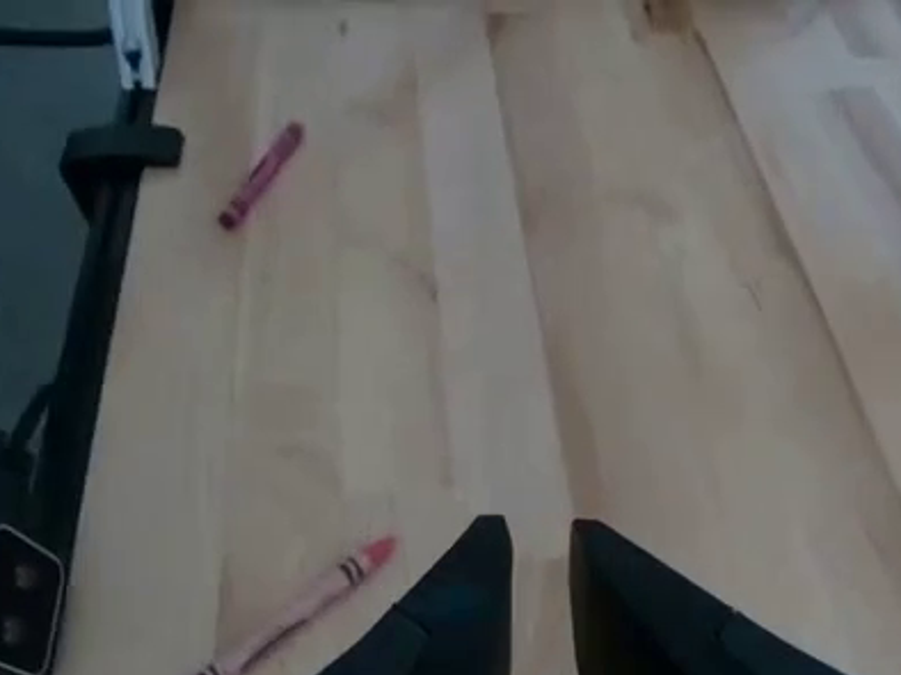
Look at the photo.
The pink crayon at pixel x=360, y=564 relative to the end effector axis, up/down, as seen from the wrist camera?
97 millimetres down
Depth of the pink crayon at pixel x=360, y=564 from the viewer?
about 285 millimetres
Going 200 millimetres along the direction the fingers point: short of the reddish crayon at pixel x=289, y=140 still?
yes
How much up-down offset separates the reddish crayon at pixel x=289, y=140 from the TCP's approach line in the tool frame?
54 millimetres up
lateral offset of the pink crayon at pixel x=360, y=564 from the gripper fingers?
54 millimetres left
